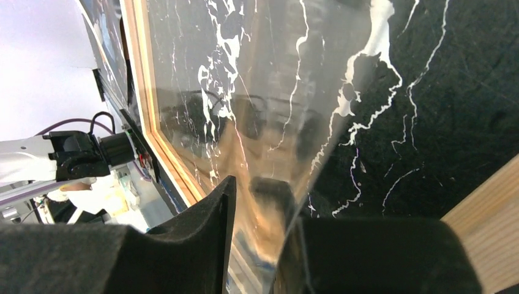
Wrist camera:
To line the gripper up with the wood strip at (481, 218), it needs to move 76 mm to the right.
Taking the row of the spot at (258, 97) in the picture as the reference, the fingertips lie below it.
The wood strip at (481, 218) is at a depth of 81 mm.
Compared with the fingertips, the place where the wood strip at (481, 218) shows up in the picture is lower.
